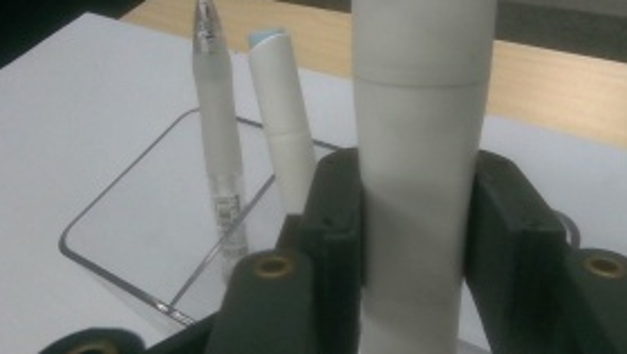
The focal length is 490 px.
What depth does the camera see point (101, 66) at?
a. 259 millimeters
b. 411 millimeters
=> b
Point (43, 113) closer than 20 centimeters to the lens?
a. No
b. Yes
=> a
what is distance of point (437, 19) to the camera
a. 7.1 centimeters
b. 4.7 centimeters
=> a
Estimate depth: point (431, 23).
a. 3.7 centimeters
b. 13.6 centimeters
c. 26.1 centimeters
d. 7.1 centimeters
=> d
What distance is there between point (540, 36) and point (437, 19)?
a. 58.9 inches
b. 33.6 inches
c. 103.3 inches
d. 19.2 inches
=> a
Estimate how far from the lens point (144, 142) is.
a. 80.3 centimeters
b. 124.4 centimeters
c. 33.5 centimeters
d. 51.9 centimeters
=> c
